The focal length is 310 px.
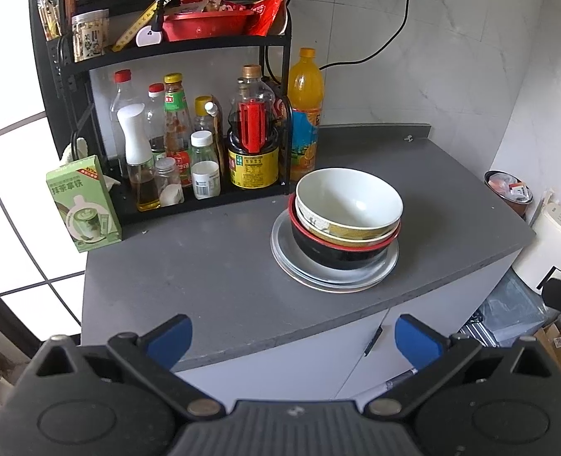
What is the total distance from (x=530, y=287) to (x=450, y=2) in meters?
0.955

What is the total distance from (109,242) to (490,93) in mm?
1340

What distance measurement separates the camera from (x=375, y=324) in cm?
52.9

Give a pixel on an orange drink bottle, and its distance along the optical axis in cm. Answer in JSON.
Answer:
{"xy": [305, 112], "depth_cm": 57.4}

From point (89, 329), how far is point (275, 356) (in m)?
0.298

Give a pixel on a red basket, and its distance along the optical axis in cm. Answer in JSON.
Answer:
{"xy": [207, 24], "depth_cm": 41.5}

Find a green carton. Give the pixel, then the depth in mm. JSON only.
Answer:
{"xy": [85, 205], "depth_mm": 445}

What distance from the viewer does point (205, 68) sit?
24.01 inches

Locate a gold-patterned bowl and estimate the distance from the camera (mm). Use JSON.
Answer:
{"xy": [340, 232], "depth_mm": 381}

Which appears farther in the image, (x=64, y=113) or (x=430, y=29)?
(x=430, y=29)

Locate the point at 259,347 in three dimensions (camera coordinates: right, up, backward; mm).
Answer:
(-31, -167, -409)

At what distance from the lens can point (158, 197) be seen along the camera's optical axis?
22.36 inches

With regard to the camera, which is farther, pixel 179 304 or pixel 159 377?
pixel 179 304

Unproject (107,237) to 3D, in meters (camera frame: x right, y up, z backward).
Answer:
(-0.319, -0.014, -0.504)

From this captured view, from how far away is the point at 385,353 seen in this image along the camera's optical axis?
0.702 m

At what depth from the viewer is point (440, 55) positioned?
758 mm

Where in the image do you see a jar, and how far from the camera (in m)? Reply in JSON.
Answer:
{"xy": [89, 37], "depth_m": 0.366}

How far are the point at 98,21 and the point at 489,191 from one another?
1.003 metres

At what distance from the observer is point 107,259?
1.607 ft

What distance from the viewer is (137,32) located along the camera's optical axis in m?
0.432

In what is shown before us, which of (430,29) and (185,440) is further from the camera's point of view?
(430,29)

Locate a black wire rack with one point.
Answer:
(174, 48)

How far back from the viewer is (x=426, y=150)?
86.2cm
